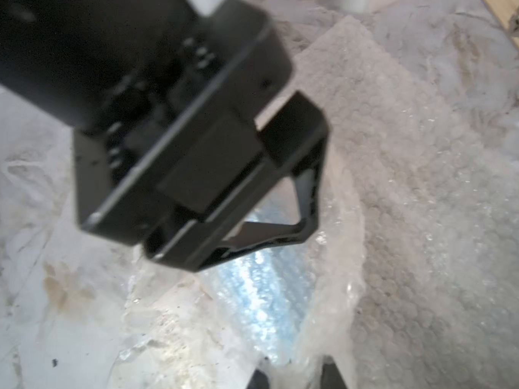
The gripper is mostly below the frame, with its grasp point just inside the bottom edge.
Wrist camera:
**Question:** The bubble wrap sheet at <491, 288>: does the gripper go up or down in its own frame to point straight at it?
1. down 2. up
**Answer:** 1

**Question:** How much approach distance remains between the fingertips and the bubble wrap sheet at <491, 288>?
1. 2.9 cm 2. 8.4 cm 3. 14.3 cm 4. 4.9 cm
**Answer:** 2

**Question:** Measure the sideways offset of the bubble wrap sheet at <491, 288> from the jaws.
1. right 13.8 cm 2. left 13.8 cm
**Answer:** 1

